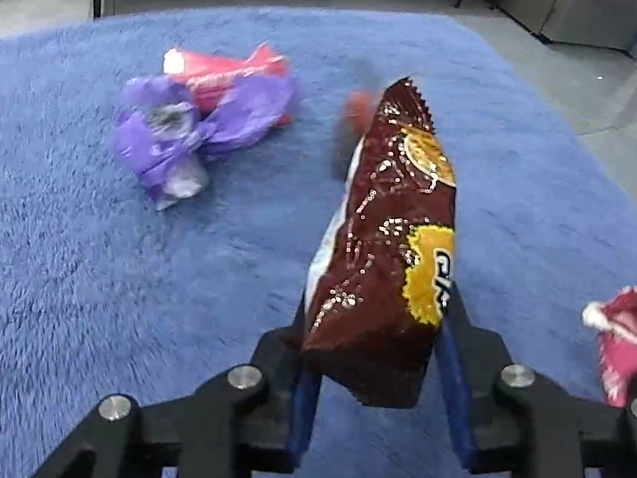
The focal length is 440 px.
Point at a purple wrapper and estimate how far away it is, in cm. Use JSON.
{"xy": [190, 128], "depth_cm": 18.7}
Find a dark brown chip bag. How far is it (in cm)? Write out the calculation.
Pixel: (396, 242)
Edges: (327, 227), (453, 257)
Size in the image = √((453 − 327)² + (257 − 227)²) = 130 px
True size ≈ 3.5 cm
Distance = focal length × true size ÷ size in the image = 440 × 3.5 ÷ 130 = 11.8 cm
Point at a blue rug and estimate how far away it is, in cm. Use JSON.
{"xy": [33, 270], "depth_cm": 14.6}
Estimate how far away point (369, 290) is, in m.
0.098
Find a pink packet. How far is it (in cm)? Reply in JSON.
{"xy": [225, 71], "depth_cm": 22.0}
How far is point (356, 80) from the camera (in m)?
0.309
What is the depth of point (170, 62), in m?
0.213
